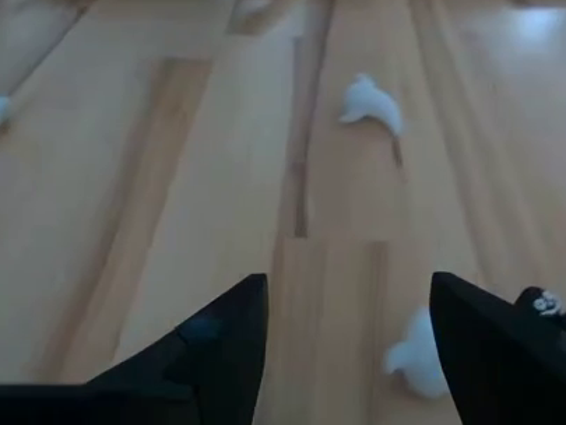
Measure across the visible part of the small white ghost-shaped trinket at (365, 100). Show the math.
True size ~ 2.6 cm
Opposite edges: (346, 96), (398, 109)
Size in pixels = sqrt((398 - 346)**2 + (109 - 96)**2) = 54 px
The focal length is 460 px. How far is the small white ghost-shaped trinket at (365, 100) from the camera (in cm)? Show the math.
Depth = focal length * true size / size in pixels = 460 * 2.6 / 54 = 22.1 cm
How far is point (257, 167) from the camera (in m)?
0.189
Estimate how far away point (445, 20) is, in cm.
29.2
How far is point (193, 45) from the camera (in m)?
0.261
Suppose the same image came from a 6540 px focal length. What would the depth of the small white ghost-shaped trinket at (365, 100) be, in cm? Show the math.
Depth = focal length * true size / size in pixels = 6540 * 2.6 / 54 = 314.9 cm
